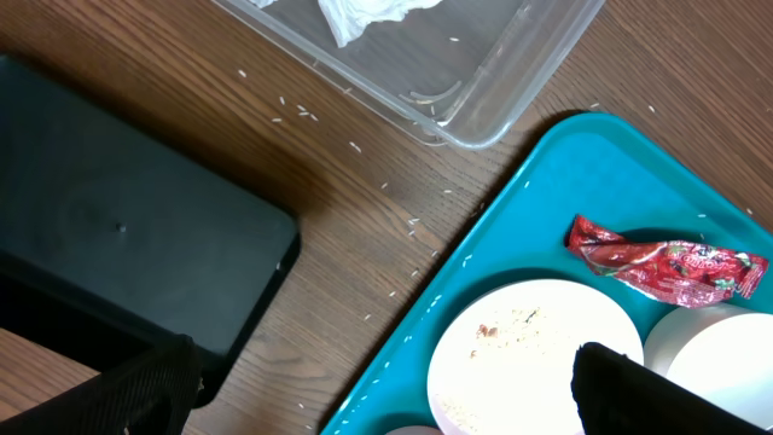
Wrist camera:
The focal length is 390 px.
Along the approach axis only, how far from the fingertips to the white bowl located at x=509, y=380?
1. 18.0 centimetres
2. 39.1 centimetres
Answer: 1. 18.0 centimetres
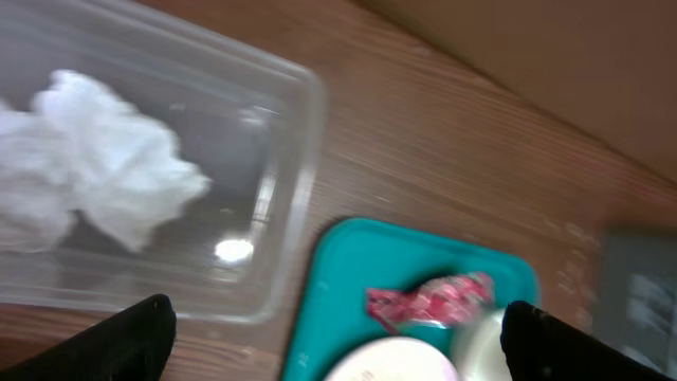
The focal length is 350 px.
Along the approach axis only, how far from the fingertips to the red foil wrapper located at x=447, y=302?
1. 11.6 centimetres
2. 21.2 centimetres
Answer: 2. 21.2 centimetres
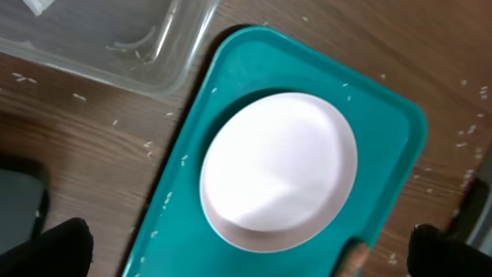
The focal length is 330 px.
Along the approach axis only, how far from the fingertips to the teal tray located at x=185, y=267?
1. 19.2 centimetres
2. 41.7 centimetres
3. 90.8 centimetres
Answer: 1. 19.2 centimetres
